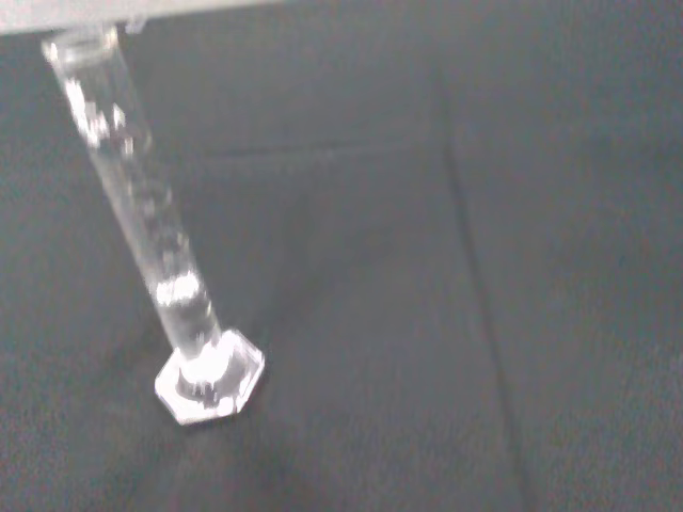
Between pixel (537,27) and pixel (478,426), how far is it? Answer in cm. 48.5 cm
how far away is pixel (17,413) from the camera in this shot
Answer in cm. 37.7 cm
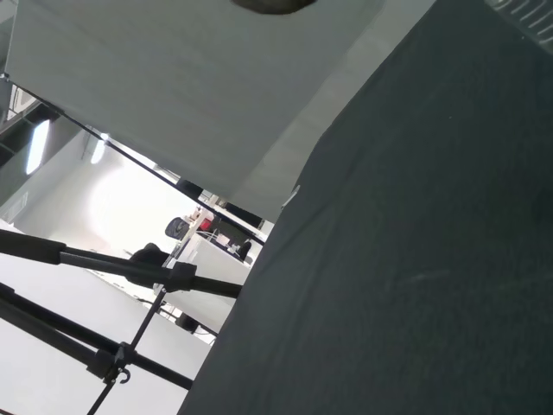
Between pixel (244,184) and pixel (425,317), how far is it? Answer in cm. 158.9 cm
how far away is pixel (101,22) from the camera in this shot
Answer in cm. 132.5 cm
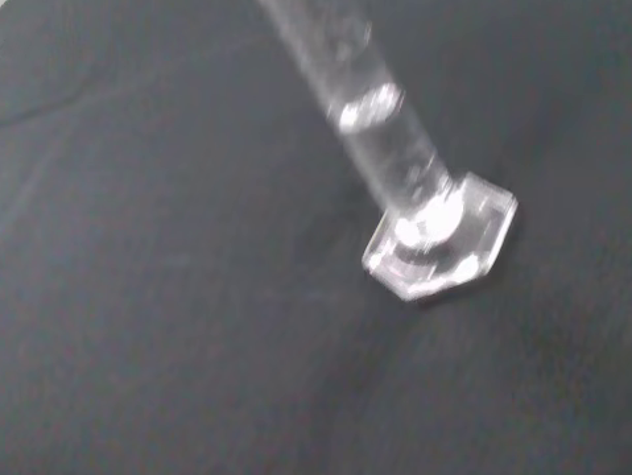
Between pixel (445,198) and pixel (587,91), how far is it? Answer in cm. 9.5 cm
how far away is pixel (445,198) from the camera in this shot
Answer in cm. 29.9 cm
